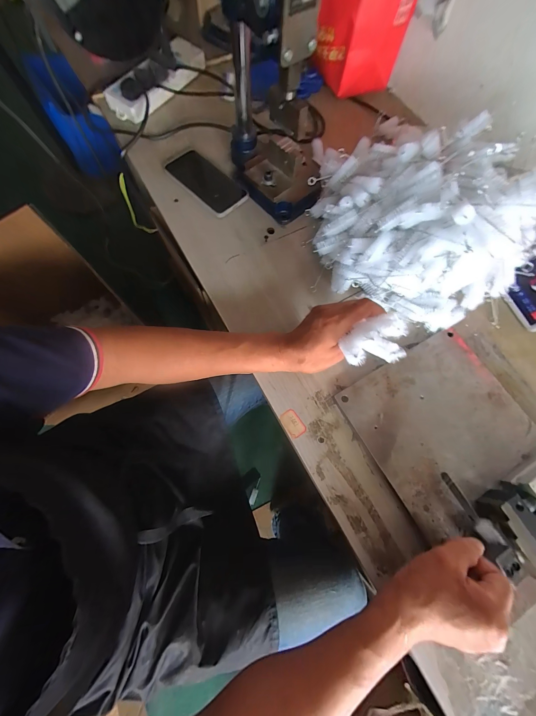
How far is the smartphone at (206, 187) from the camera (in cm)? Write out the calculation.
Edges: (177, 156), (236, 207)
Actual size parallel to the image plane ≈ 14.5 cm
Apparent size = √((236 − 177)² + (207 − 156)²) = 78 px
Focal length ≈ 260 px
Distance from the camera = focal length × actual size / apparent size = 260 × 14.5 / 78 = 48.3 cm
